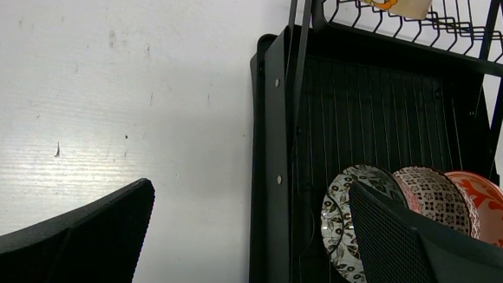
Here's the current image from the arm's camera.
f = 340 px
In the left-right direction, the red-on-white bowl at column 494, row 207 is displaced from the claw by 27.0 cm right.
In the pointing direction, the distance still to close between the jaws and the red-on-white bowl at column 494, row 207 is 11.4 cm.
